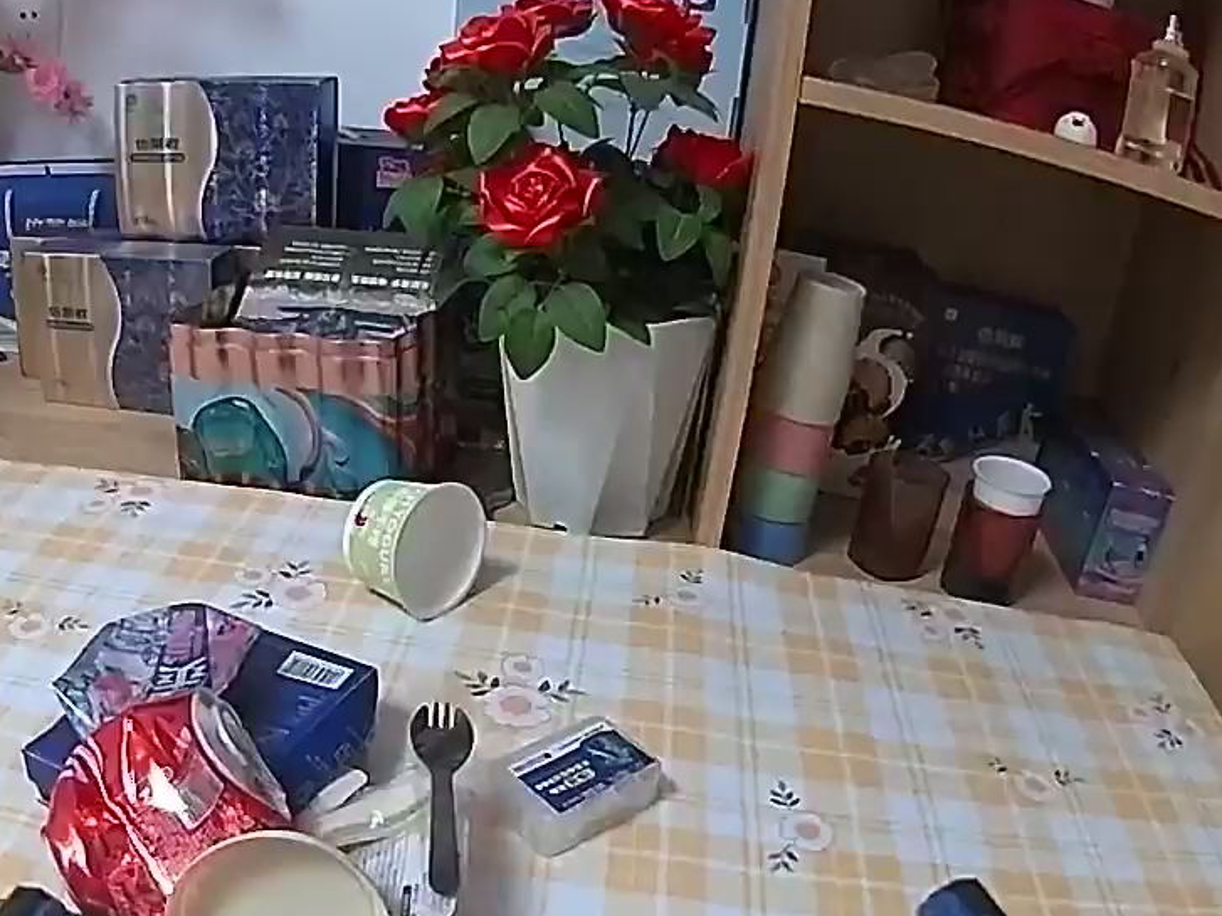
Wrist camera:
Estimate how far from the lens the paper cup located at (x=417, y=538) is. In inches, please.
24.9 in
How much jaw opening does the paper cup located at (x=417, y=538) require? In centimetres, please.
9.2 cm
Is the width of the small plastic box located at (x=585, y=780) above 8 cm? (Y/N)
N
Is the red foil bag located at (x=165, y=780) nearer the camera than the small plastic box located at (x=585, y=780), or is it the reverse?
the red foil bag
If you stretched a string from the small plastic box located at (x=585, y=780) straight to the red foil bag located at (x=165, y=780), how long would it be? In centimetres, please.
20.4 cm
